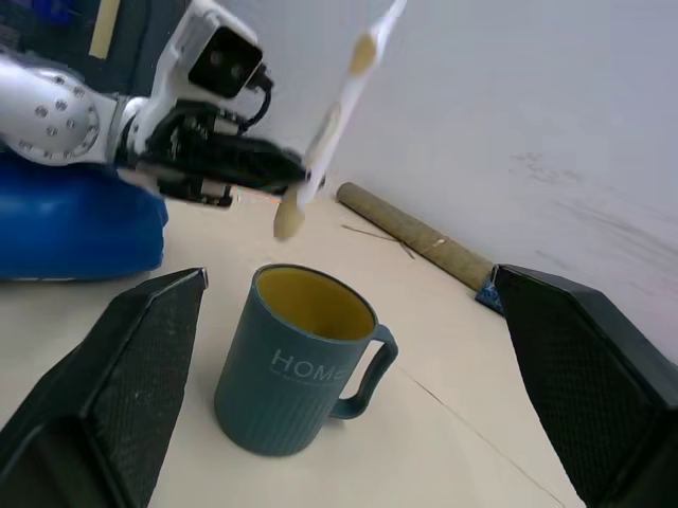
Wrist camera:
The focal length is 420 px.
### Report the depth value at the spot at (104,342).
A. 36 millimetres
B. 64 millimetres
B.

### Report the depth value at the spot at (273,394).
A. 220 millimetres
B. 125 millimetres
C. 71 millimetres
A.

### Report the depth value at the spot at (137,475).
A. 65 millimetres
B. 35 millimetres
A.

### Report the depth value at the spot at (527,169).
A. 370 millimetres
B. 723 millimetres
B.

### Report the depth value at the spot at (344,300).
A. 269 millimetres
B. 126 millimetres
A.

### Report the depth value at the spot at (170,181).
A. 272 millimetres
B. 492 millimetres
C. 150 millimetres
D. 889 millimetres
A.

